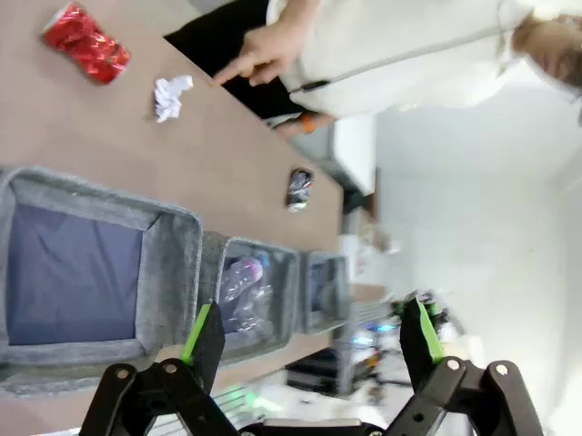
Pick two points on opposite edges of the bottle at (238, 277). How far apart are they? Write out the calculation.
Real span ≈ 5.1 cm
Opposite edges: (230, 267), (247, 288)
Apparent span = √((247 - 230)² + (288 - 267)²) = 27 px
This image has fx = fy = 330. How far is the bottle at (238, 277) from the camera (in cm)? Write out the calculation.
Depth = focal length × real span / apparent span = 330 × 5.1 / 27 = 62.3 cm
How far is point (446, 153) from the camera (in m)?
3.088
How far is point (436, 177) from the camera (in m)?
3.570
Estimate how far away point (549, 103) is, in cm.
185.1
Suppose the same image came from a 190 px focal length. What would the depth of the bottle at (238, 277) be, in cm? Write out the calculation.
Depth = focal length × real span / apparent span = 190 × 5.1 / 27 = 35.9 cm
